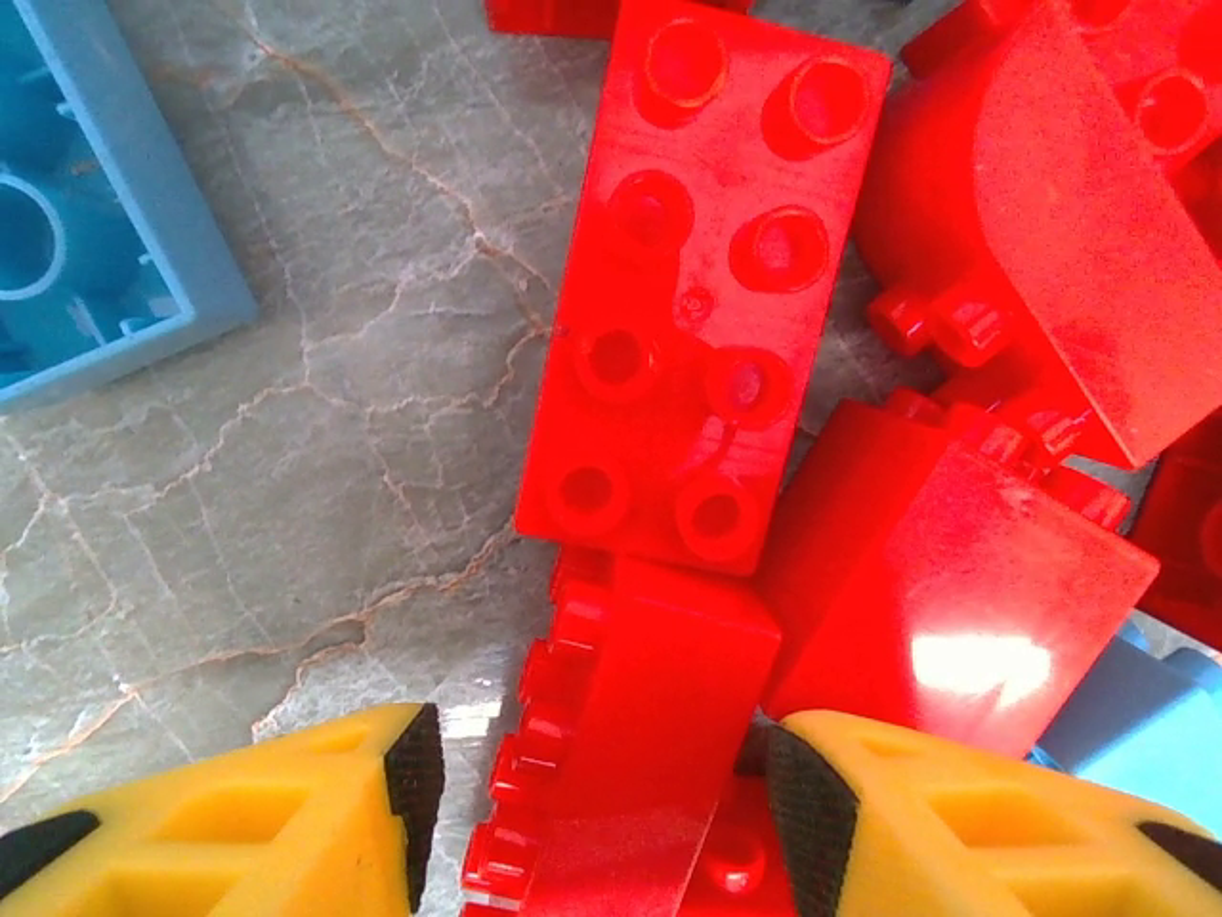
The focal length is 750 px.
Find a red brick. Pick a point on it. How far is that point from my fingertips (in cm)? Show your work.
Where the fingertips would meet: pixel (611, 738), depth ≈ 9.4 cm
Red brick: pixel (621, 765), depth ≈ 9.0 cm
Ahead = object depth − fingertip depth = 9.0 − 9.4 = -0.4 cm
Right of the fingertips ≈ 0.1 cm
Down from the fingertips ≈ 0.2 cm
Distance = √(ahead² + right² + down²) = √((-0.4)² + 0.1² + 0.2²) = 0.5 cm
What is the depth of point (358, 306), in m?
0.104
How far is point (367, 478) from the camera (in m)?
0.109
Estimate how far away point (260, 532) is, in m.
0.109
